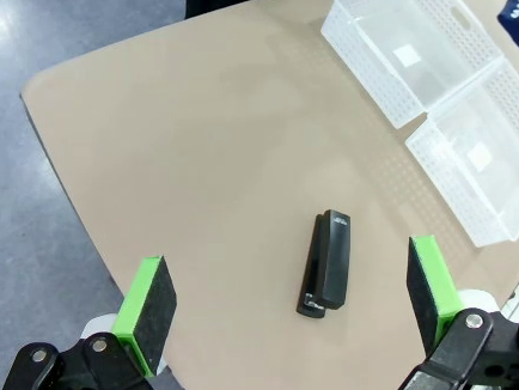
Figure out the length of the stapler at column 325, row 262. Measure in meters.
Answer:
Maybe 0.120 meters.
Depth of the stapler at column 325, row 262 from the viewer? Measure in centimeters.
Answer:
43.4 centimeters.
